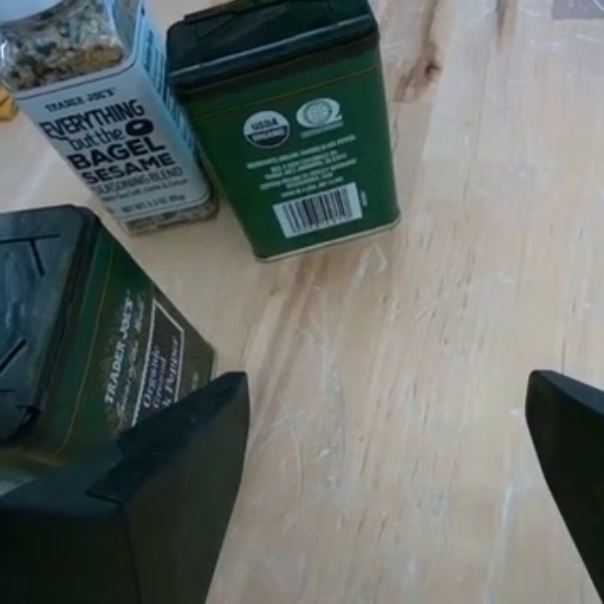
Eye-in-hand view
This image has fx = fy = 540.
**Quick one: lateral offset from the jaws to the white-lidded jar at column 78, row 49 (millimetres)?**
That's 83 millimetres to the left.

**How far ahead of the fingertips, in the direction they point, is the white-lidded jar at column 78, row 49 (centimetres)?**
It's 8 centimetres.

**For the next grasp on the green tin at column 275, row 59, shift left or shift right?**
Easy: left.

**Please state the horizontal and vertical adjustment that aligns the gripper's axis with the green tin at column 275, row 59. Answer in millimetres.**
Shift 24 millimetres to the left and 68 millimetres up.

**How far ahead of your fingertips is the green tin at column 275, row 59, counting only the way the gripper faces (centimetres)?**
Looks like 6 centimetres.

